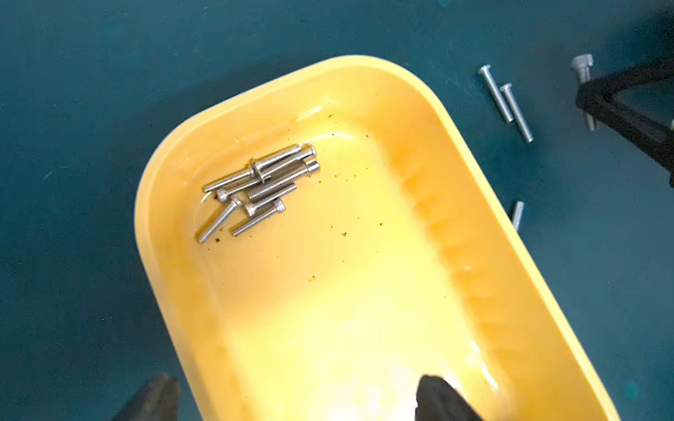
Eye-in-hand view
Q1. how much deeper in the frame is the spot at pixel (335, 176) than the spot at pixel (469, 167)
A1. 5.1 cm

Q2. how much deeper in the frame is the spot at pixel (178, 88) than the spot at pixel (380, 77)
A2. 3.5 cm

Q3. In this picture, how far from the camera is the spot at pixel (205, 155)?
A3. 20.0 cm

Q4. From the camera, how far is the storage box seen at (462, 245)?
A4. 21.9 cm

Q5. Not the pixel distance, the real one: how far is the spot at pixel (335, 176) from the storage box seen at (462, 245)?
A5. 8.4 cm

